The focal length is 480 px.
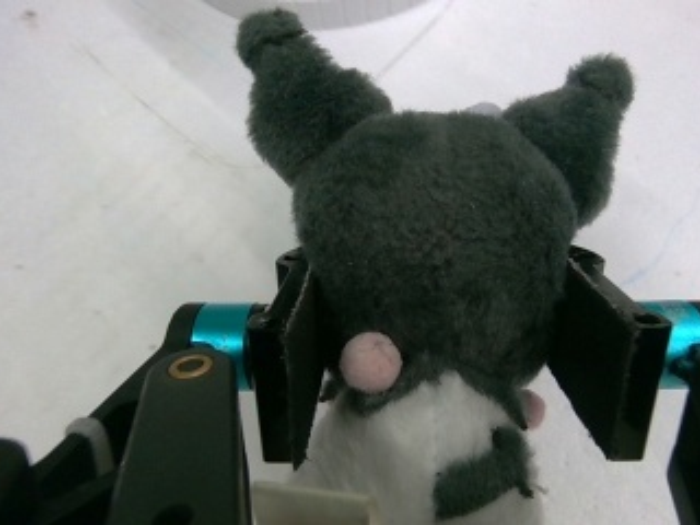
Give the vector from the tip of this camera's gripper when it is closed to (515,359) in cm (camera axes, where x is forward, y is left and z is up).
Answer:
(-2.5, -1.4, -1.0)

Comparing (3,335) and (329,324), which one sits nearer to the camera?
(329,324)

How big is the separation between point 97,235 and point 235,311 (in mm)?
132

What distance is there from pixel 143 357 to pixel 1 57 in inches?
6.84

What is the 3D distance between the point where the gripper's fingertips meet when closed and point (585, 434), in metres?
0.076

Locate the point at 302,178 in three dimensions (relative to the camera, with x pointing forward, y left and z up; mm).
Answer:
(95, 9, 17)

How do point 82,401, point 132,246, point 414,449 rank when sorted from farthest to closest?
point 132,246 → point 82,401 → point 414,449

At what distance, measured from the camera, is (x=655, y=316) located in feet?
0.236

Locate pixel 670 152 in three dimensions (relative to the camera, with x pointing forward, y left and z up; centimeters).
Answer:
(17.0, -12.1, 4.2)

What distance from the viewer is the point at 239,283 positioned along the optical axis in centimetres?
17.5

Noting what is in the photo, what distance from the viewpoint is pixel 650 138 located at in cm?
17.3

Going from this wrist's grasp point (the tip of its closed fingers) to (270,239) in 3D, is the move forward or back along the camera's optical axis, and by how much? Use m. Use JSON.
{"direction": "forward", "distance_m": 0.068}

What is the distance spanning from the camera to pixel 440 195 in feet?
0.267

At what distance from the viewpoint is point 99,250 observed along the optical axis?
0.617ft

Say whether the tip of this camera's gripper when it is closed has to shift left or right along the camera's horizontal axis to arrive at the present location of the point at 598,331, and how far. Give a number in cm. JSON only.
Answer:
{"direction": "right", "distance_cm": 2.6}

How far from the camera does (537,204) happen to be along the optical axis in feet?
0.271

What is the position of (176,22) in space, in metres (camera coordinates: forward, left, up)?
(0.229, 0.082, 0.113)

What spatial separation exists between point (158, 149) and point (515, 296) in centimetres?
17.0

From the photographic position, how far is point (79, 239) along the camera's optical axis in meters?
0.191

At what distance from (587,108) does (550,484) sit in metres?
0.108

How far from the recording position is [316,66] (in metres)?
0.098

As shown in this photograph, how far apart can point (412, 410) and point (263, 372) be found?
0.082 ft

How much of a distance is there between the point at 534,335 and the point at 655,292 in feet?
0.307

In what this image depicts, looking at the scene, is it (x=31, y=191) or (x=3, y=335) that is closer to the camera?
(x=3, y=335)

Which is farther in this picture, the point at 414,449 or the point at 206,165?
the point at 206,165

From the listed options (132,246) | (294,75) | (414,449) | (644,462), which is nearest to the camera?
(414,449)

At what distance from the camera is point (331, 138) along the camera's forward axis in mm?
97
